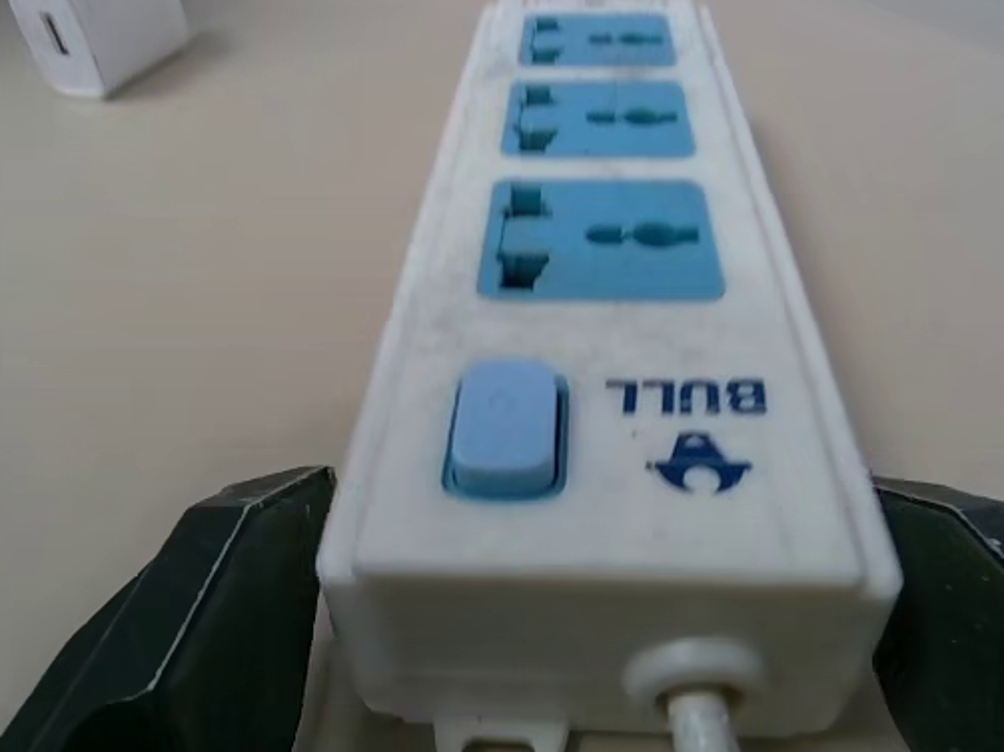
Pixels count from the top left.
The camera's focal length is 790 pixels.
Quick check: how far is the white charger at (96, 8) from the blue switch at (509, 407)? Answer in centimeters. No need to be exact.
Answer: About 23 centimetres, straight-line.
